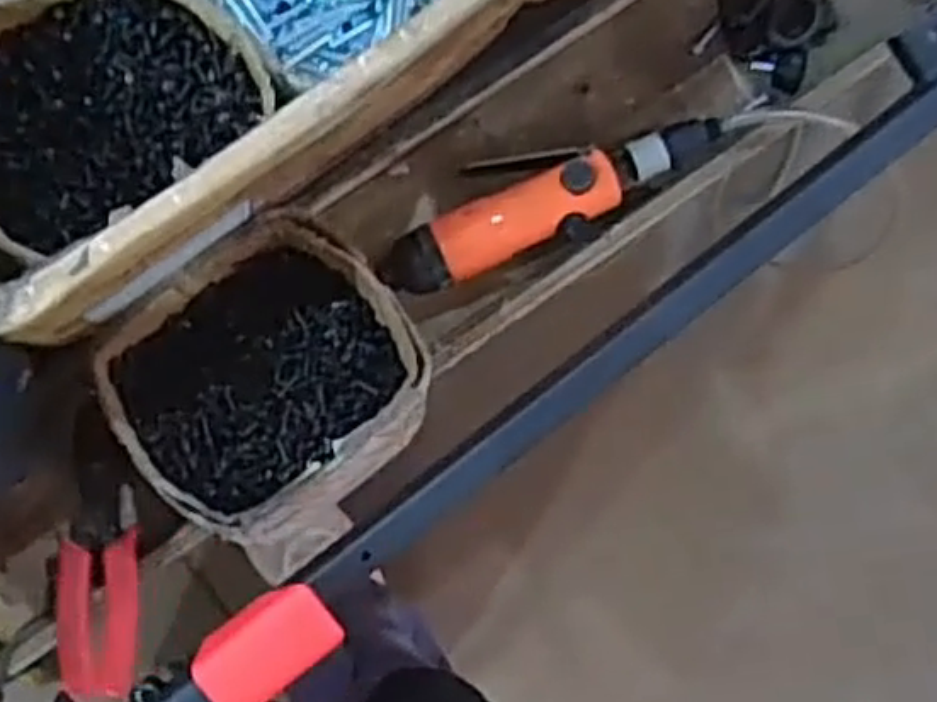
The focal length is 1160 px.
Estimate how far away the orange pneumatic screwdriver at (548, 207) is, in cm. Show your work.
Opposite edges: (382, 280), (721, 131)
Actual span parallel to the image plane ≈ 23.0 cm
Span in pixels = sqrt((721 - 382)^2 + (280 - 131)^2) = 370 px
Distance from the camera = focal length * actual span / span in pixels = 1160 * 23.0 / 370 = 72.1 cm
